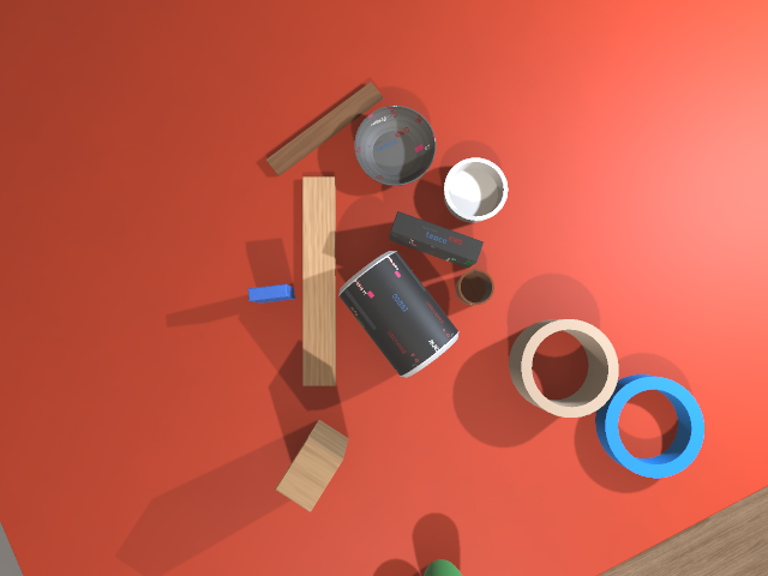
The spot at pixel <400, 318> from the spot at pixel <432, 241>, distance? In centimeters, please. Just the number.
8.6
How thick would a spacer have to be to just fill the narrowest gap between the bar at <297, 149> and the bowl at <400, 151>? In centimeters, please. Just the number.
1.9
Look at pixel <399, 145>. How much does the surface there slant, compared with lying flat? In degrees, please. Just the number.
0
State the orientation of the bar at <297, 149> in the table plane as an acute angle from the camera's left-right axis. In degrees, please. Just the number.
38
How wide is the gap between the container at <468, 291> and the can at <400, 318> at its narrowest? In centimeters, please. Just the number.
2.6
